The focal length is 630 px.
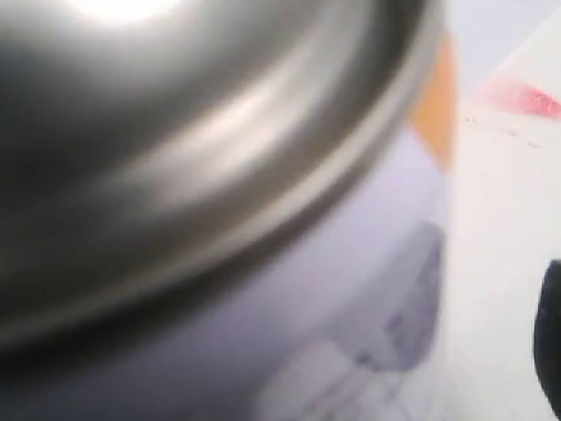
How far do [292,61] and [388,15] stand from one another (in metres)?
0.051

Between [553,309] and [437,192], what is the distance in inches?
4.05

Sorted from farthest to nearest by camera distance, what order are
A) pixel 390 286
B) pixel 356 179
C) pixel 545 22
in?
1. pixel 545 22
2. pixel 356 179
3. pixel 390 286

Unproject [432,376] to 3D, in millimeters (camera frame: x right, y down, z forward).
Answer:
(39, 42, 165)

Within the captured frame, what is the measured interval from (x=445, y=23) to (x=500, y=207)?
98 millimetres

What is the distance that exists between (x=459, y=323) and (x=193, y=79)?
0.142m

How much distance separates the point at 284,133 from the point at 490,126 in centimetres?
7.3

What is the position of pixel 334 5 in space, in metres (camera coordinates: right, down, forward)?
(0.025, -0.093, 0.281)

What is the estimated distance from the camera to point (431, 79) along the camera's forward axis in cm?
23.6

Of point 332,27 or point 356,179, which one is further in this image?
point 332,27

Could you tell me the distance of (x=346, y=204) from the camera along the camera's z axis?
20.8 cm

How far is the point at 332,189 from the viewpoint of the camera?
0.213 m

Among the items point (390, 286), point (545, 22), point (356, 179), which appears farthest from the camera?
point (545, 22)

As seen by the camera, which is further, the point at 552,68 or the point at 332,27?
the point at 332,27

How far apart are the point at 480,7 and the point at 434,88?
5.5 centimetres

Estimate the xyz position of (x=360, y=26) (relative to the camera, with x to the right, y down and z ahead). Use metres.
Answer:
(0.035, -0.081, 0.272)

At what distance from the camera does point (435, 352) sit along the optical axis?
16.9 centimetres

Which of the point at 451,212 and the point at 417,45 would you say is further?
the point at 417,45

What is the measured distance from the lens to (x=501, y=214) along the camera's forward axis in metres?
0.193

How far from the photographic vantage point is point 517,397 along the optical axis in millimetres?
159

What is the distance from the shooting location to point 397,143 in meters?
0.221

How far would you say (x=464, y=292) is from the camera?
0.178 meters

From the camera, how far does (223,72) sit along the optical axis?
25.8cm
